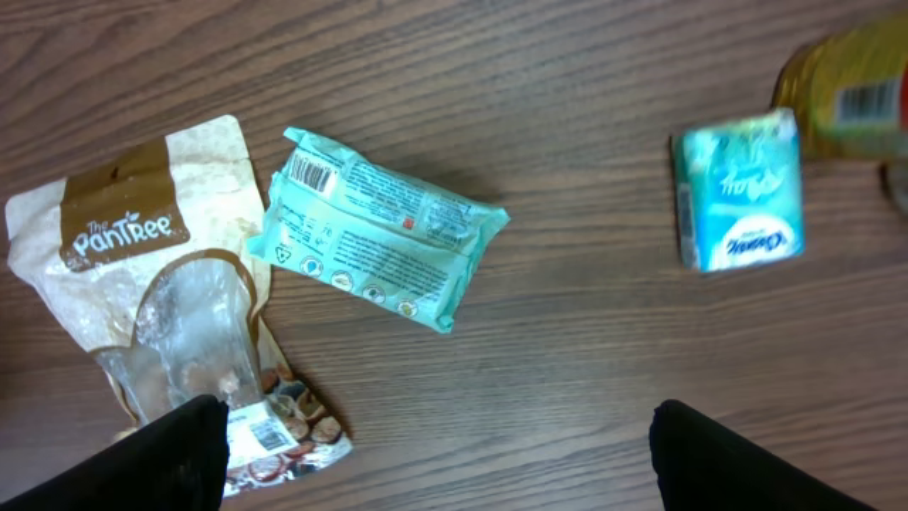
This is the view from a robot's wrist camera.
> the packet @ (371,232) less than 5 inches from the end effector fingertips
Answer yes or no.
No
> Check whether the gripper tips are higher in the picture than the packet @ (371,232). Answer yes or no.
No.
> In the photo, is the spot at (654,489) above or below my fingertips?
In the photo, the spot at (654,489) is below the fingertips.
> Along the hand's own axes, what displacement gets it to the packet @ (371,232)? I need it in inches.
In the end effector's own frame, reaching the packet @ (371,232) takes a move of 1.7 inches to the left, 0.8 inches down and 6.2 inches forward.
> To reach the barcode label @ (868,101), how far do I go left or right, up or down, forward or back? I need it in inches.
It needs 6.8 inches to the right, 2.0 inches up and 5.0 inches forward.
